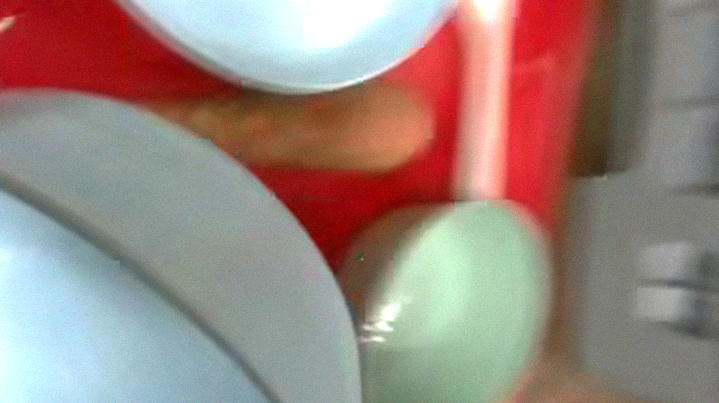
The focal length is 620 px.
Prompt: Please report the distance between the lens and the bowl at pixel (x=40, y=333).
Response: 12 centimeters.

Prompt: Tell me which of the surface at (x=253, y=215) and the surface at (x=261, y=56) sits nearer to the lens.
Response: The surface at (x=253, y=215).

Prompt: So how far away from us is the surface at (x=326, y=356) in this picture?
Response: 8 centimeters.

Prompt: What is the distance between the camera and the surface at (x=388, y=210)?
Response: 29 centimeters.

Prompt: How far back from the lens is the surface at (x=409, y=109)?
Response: 24 centimeters.

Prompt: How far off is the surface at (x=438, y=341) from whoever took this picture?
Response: 31 centimeters.

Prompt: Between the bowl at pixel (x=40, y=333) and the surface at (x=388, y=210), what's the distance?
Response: 19 centimeters.

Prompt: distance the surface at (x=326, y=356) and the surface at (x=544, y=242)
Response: 32 centimeters.

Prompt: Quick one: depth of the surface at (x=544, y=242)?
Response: 38 centimeters.

